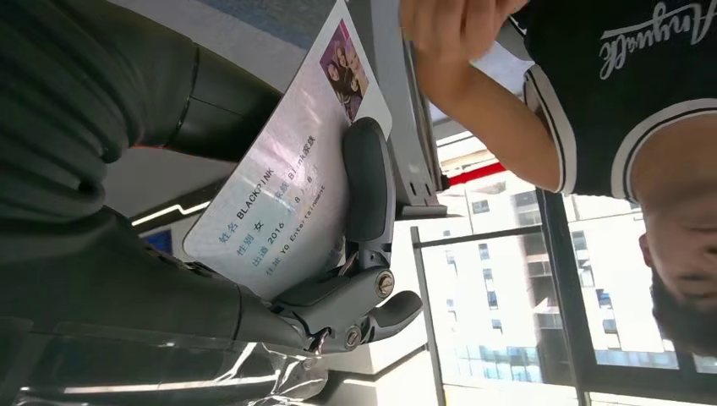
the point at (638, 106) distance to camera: 57.2 centimeters
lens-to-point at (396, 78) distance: 108.2 centimeters
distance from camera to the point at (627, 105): 57.9 centimeters
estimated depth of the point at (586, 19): 60.8 centimeters
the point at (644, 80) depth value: 56.5 centimeters
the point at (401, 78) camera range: 108.3 centimeters
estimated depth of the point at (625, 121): 58.4 centimeters
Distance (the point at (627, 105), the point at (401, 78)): 62.9 centimeters
